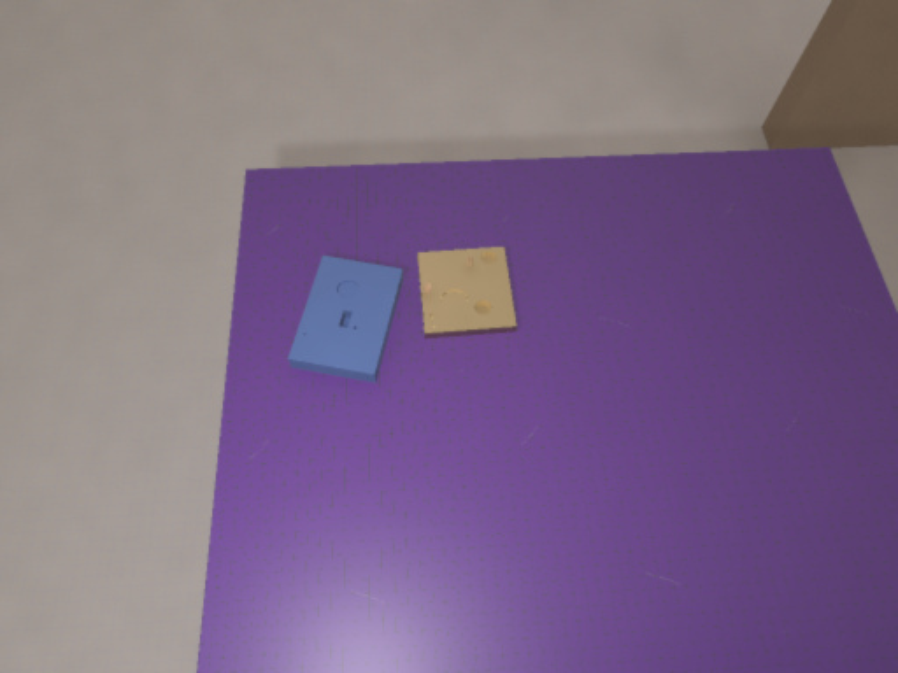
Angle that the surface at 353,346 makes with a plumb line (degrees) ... 90
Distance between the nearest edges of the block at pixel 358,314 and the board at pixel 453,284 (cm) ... 2.5
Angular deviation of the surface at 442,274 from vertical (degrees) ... 90
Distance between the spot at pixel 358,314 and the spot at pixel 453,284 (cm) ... 15.2
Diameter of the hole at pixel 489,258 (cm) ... 2.5
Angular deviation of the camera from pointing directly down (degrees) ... 28
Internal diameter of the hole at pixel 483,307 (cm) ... 2.6
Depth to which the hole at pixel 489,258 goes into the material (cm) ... 1.1
